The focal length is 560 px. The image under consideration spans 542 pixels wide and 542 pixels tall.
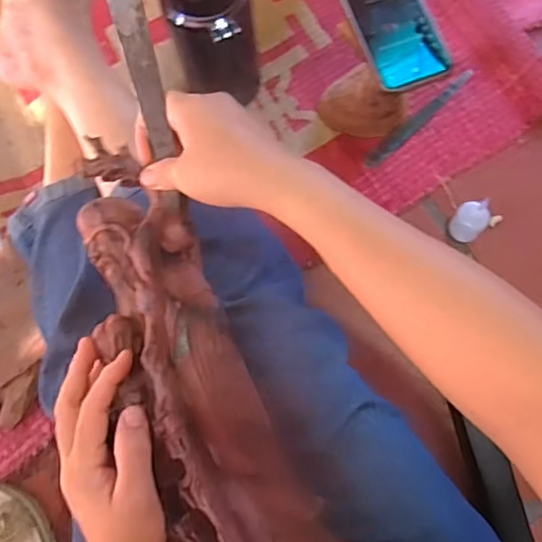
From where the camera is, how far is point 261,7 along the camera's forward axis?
2.494ft

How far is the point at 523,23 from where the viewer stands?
714 millimetres

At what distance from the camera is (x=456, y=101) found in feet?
2.327

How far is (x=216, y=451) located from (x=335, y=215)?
7.13 inches

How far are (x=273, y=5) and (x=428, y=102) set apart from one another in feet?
0.841

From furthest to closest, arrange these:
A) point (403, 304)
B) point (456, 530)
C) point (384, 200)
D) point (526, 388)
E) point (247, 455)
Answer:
1. point (384, 200)
2. point (456, 530)
3. point (247, 455)
4. point (403, 304)
5. point (526, 388)

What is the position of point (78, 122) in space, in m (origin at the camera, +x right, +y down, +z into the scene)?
(-0.185, -0.143, 0.544)

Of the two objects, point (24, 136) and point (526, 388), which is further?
point (24, 136)

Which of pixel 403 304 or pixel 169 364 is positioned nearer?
pixel 403 304

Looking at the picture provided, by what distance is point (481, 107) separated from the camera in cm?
70.2

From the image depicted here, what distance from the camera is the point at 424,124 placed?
0.707 m

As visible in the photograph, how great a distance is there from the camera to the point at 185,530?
0.373 meters

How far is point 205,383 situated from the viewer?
0.404 meters

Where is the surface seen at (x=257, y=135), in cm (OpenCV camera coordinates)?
(-0.8, -8.6, 35.1)

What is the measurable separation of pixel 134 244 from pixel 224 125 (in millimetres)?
114

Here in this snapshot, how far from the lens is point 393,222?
333 millimetres

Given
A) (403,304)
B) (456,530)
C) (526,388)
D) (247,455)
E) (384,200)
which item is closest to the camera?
(526,388)

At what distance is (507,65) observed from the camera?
2.290 feet

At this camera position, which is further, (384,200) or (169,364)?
(384,200)

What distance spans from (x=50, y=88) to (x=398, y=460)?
46.5cm

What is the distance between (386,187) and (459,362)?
395 millimetres

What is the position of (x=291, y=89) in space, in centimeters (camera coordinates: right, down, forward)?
(2.8, -24.4, 73.7)

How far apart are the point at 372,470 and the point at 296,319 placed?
4.95 inches
